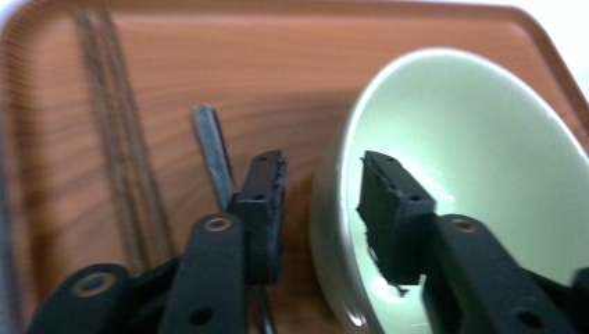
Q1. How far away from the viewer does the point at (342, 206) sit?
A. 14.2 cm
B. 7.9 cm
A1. B. 7.9 cm

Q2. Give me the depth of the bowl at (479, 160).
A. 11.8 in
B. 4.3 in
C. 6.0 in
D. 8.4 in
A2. C. 6.0 in

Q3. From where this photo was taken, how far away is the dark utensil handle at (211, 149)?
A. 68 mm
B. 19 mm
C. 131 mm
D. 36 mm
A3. C. 131 mm

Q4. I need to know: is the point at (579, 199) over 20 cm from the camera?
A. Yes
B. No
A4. B. No

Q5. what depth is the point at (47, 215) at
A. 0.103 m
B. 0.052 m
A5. A. 0.103 m

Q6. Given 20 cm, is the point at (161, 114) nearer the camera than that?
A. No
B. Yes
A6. B. Yes

